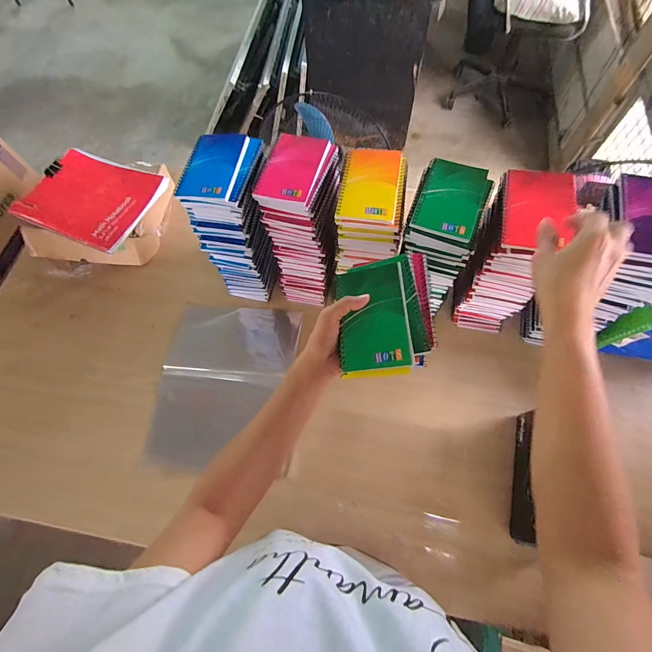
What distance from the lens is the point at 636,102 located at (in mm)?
1517

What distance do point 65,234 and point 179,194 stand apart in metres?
0.457

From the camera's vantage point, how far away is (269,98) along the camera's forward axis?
2123 millimetres

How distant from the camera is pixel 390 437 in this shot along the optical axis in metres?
0.625

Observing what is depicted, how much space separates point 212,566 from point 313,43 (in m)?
2.395

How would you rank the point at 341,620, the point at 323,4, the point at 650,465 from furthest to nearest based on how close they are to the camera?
the point at 323,4 > the point at 650,465 > the point at 341,620

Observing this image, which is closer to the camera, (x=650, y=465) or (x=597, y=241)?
(x=597, y=241)

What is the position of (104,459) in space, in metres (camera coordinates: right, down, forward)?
(-0.545, 0.329, 0.825)

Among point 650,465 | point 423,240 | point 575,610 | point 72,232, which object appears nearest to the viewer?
point 575,610

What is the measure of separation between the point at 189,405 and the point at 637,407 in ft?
2.823

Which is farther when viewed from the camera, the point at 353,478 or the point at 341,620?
the point at 353,478

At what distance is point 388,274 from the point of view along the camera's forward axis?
410 mm

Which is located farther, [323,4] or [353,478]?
[323,4]

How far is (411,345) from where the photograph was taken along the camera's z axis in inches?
14.99

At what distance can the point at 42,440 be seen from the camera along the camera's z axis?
0.761 m

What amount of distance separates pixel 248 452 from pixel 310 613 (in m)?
0.184

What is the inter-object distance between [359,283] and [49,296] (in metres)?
0.780

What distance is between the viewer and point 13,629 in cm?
21.0

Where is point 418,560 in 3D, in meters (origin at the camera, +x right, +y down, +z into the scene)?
(0.152, 0.383, 0.548)

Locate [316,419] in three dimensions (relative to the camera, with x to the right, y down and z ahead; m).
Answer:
(-0.018, 0.172, 0.615)

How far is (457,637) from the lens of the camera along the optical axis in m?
0.237

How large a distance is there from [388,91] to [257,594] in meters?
2.365

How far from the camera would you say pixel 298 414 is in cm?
40.7
